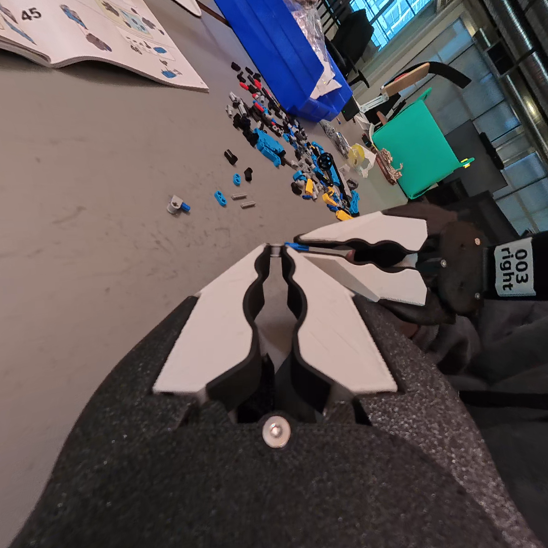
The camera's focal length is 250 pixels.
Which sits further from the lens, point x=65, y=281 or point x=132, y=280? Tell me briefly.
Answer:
Point x=132, y=280, by depth.
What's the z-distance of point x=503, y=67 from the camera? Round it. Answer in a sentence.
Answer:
It's 445 centimetres away.
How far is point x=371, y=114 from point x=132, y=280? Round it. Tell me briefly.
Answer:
roughly 306 centimetres
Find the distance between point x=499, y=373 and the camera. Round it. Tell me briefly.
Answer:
27 centimetres from the camera.
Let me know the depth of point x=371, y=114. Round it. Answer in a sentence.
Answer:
It's about 250 centimetres away.
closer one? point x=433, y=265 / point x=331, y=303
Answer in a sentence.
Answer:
It looks like point x=331, y=303 is nearer.
